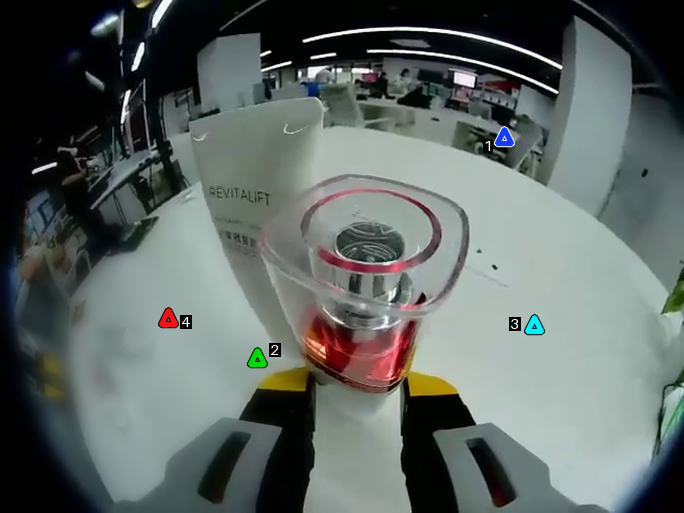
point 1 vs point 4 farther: point 1
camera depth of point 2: 0.184 meters
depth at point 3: 0.203 meters
